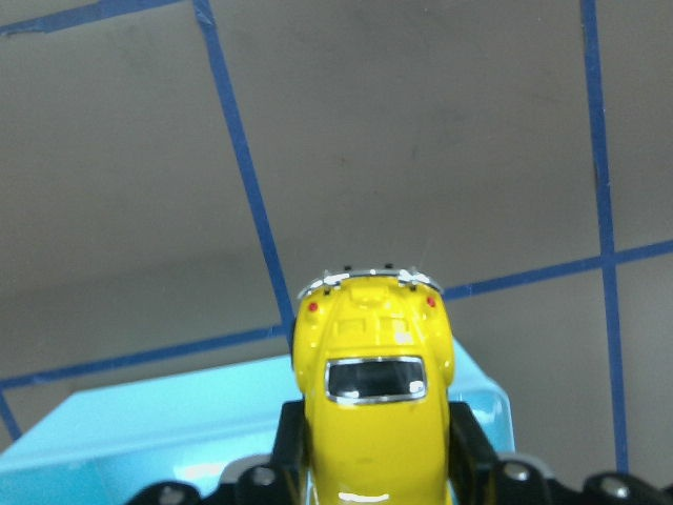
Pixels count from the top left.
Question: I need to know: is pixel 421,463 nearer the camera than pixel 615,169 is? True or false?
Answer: true

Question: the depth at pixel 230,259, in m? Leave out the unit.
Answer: 0.353

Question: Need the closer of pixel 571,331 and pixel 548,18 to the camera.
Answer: pixel 548,18

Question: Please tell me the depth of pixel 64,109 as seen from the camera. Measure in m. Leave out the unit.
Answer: 0.324

